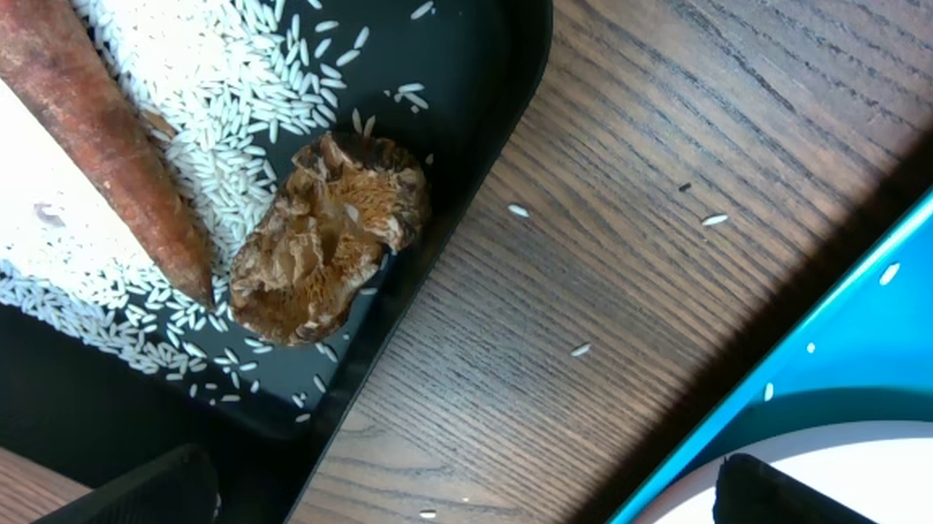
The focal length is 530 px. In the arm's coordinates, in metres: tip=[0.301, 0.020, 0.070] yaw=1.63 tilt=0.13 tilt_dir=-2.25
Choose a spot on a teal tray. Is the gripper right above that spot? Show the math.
Teal tray: pixel (877, 359)
Spot straight below the gripper: (488, 306)
Gap right in the image ~ 0.119 m
Gap up in the image ~ -0.010 m
Image right, in the arm's axes = (cos(yaw), sin(yaw)) = (cos(1.63), sin(1.63)) = (-0.059, 0.998)
Image up, in the arm's axes = (-sin(yaw), cos(yaw)) = (-0.998, -0.059)
Move = gap right * image right + gap up * image up = 0.119 * (-0.059, 0.998) + (-0.010) * (-0.998, -0.059) = (0.003, 0.119) m
Goal = tip + move = (0.301, 0.020) + (0.003, 0.119) = (0.304, 0.139) m
Distance to move = sqrt(0.003**2 + 0.119**2) = 0.119 m
Lined up (within 0.02 m)? 0.119 >= 0.02, so no
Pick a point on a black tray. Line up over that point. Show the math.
Black tray: pixel (50, 398)
Spot straight below the gripper: (488, 306)
Gap right in the image ~ -0.143 m
Gap up in the image ~ -0.032 m
Image right, in the arm's axes = (cos(yaw), sin(yaw)) = (cos(1.63), sin(1.63)) = (-0.059, 0.998)
Image up, in the arm's axes = (-sin(yaw), cos(yaw)) = (-0.998, -0.059)
Move = gap right * image right + gap up * image up = -0.143 * (-0.059, 0.998) + (-0.032) * (-0.998, -0.059) = (0.040, -0.141) m
Goal = tip + move = (0.301, 0.020) + (0.040, -0.141) = (0.341, -0.121) m
Distance to move = sqrt(0.040**2 + (-0.141)**2) = 0.147 m
Already lined up (within 0.02 m)? 0.147 >= 0.02, so no
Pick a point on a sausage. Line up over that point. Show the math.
Sausage: pixel (25, 34)
Spot straight below the gripper: (488, 306)
Gap right in the image ~ -0.113 m
Gap up in the image ~ 0.077 m
Image right, in the arm's axes = (cos(yaw), sin(yaw)) = (cos(1.63), sin(1.63)) = (-0.059, 0.998)
Image up, in the arm's axes = (-sin(yaw), cos(yaw)) = (-0.998, -0.059)
Move = gap right * image right + gap up * image up = -0.113 * (-0.059, 0.998) + 0.077 * (-0.998, -0.059) = (-0.070, -0.117) m
Goal = tip + move = (0.301, 0.020) + (-0.070, -0.117) = (0.231, -0.097) m
Distance to move = sqrt((-0.070)**2 + (-0.117)**2) = 0.136 m
Already lined up (within 0.02 m)? 0.136 >= 0.02, so no
